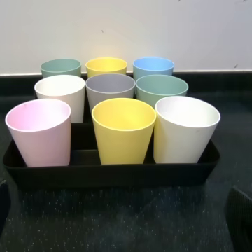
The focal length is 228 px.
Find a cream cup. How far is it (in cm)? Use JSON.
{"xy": [186, 129], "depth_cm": 24.7}
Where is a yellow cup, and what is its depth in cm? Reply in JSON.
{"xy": [124, 131], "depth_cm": 24.0}
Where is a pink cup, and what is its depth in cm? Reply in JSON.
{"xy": [38, 131], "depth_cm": 24.3}
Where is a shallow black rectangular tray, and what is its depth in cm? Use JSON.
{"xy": [110, 174], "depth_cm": 27.4}
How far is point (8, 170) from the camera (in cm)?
26.8
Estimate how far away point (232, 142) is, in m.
0.364
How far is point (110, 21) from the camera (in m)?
0.437
